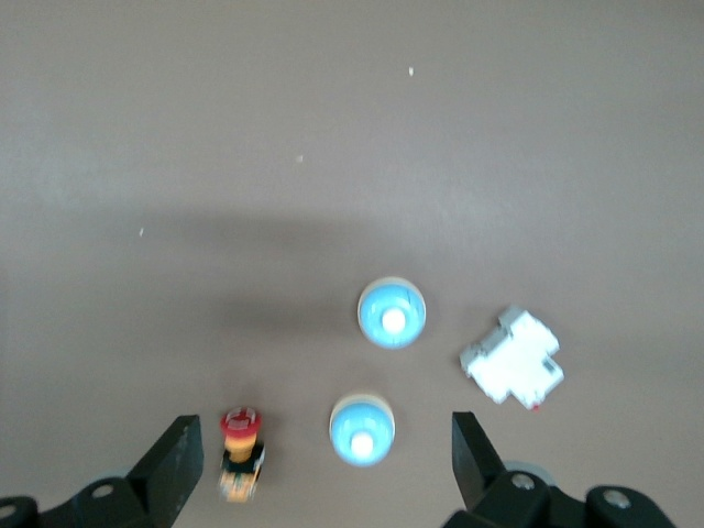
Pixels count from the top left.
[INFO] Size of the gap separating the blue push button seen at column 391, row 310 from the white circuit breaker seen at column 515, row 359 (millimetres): 49
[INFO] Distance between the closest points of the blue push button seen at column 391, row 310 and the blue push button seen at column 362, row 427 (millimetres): 55
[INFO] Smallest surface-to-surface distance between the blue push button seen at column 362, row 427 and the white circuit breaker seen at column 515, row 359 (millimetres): 78
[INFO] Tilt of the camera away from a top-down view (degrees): 6
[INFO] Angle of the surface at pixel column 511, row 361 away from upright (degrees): 88
